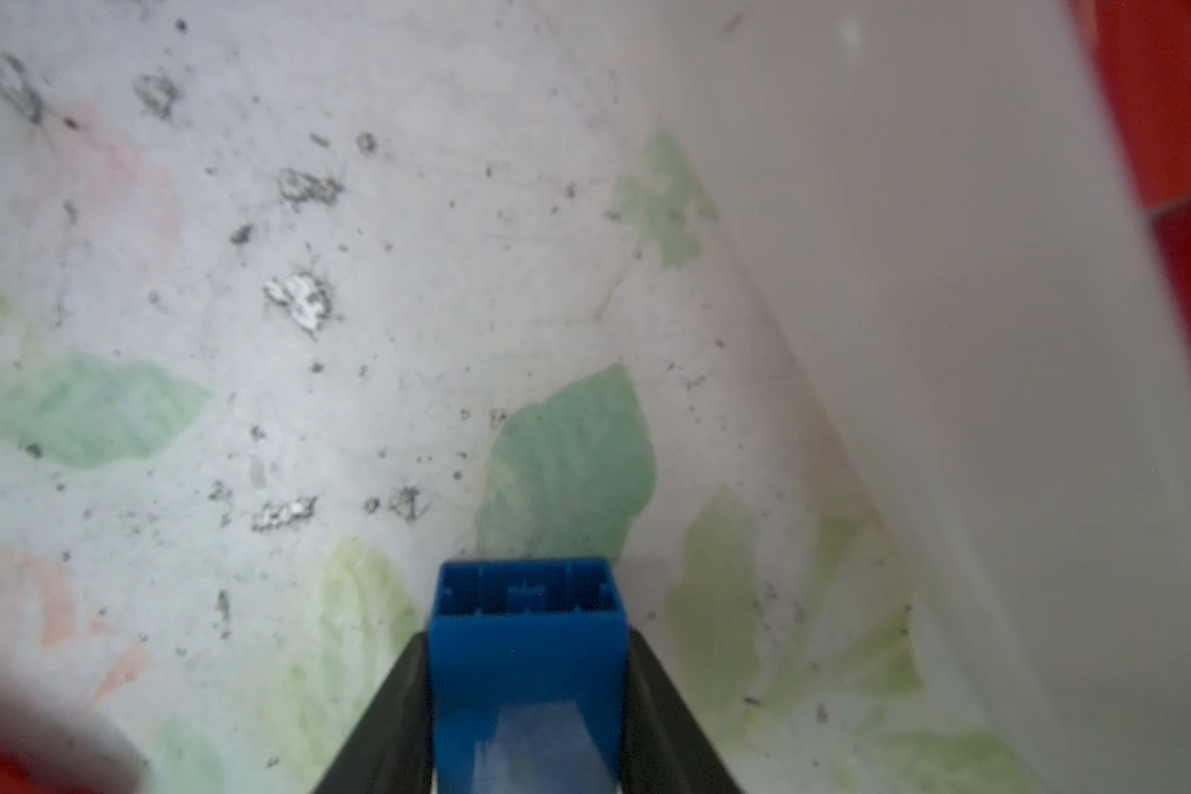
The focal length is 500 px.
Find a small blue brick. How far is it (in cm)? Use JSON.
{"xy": [532, 624], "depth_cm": 8.3}
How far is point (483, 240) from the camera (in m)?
0.086
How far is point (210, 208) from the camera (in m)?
0.082
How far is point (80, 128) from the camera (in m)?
0.079
